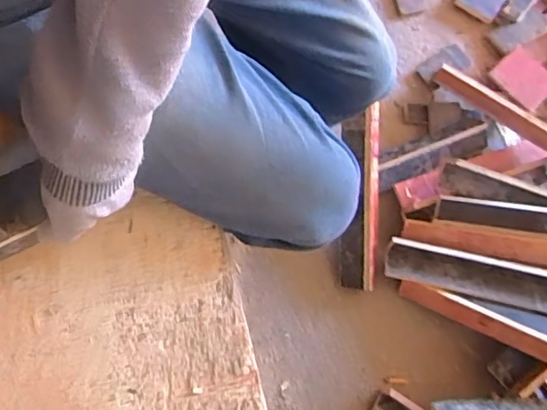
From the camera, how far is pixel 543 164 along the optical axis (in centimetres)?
120.8

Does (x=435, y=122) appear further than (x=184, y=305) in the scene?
Yes

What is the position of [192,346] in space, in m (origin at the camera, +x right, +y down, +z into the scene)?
(-0.069, 0.116, 0.439)

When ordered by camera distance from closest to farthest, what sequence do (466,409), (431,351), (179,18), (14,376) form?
(179,18)
(14,376)
(466,409)
(431,351)

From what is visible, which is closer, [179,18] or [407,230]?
[179,18]

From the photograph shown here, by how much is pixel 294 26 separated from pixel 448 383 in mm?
803

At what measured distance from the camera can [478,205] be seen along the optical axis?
109.3 centimetres

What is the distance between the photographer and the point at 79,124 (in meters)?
0.282

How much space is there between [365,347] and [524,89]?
2.176 ft

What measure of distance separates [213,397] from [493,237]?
808 mm

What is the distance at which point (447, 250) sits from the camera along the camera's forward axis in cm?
109.7

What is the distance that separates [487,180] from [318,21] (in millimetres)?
643

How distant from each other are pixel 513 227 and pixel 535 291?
119mm

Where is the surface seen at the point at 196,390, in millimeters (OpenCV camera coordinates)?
(-65, 149, 434)

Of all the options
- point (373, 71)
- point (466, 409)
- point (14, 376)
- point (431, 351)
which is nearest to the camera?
point (14, 376)

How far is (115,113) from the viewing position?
0.941ft

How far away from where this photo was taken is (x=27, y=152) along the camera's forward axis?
0.379 m

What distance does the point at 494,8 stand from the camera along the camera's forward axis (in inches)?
48.68

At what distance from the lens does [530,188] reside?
1.103 m

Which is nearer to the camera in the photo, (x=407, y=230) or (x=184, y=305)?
(x=184, y=305)

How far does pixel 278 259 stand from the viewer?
3.609ft

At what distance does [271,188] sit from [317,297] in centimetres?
71.5

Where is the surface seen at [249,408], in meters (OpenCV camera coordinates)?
(-0.023, 0.162, 0.441)
